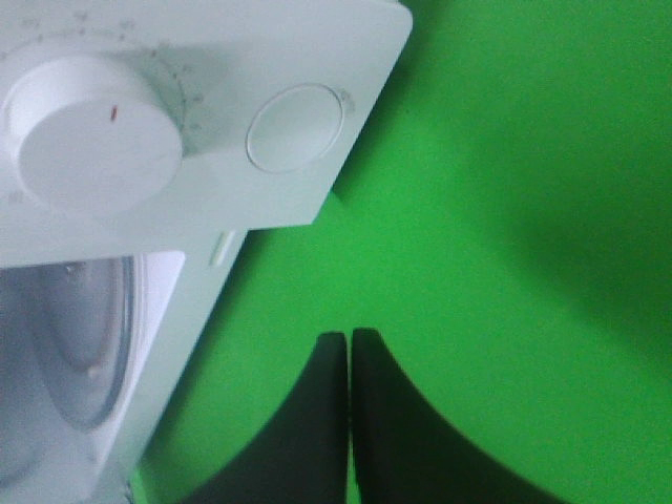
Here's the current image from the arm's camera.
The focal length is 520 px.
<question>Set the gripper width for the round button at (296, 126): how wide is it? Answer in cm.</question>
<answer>3.3cm.</answer>
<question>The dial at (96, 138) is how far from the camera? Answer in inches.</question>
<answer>4.7in.</answer>
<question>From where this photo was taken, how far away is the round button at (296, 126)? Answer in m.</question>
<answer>0.168m.</answer>
